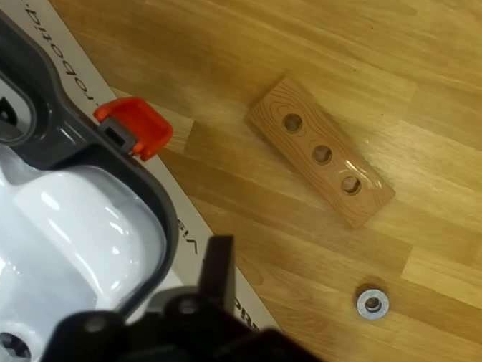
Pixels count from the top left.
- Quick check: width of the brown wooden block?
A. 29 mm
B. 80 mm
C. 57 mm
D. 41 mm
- D
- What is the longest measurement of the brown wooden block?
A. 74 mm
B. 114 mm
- B
